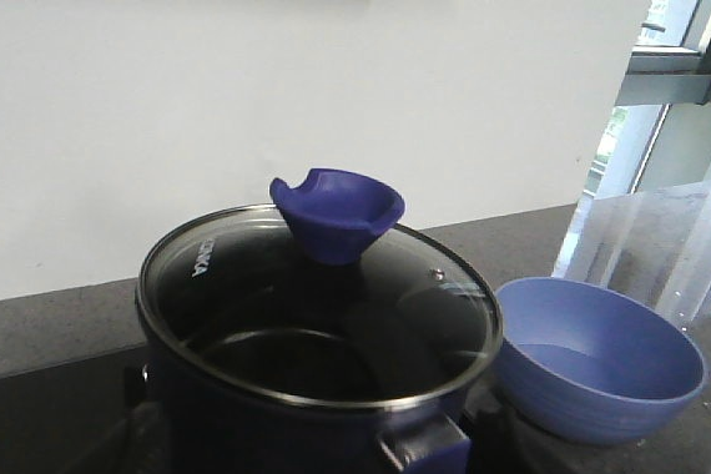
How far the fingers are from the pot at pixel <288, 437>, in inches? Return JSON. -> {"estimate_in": 5}
